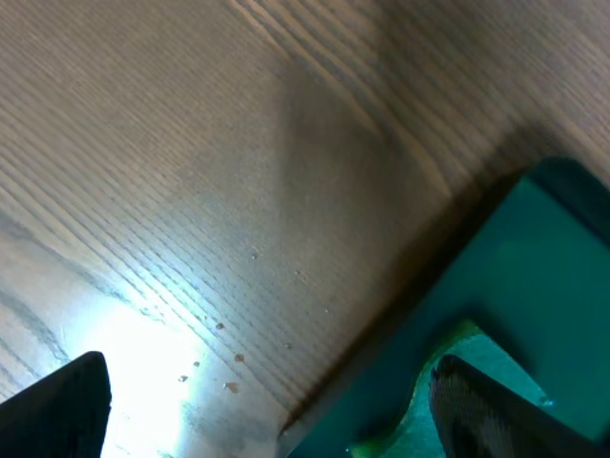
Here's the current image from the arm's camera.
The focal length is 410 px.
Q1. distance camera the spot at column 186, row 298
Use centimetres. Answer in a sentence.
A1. In camera coordinates, the spot at column 186, row 298 has a depth of 26.3 centimetres.

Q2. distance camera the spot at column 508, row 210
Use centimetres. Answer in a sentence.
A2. In camera coordinates, the spot at column 508, row 210 has a depth of 28.4 centimetres.

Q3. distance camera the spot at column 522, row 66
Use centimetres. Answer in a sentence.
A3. In camera coordinates, the spot at column 522, row 66 has a depth of 28.2 centimetres.

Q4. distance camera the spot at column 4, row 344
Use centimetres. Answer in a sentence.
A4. In camera coordinates, the spot at column 4, row 344 has a depth of 25.0 centimetres.

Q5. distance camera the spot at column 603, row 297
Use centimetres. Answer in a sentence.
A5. In camera coordinates, the spot at column 603, row 297 has a depth of 29.5 centimetres.

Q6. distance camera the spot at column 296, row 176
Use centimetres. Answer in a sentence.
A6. In camera coordinates, the spot at column 296, row 176 has a depth of 26.8 centimetres.

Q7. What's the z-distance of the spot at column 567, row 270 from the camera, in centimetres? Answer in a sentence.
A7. Measured from the camera, the spot at column 567, row 270 is 29.1 centimetres away.

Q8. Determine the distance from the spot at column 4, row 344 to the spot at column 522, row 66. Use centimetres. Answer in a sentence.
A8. The vector from the spot at column 4, row 344 to the spot at column 522, row 66 has a length of 38.5 centimetres.

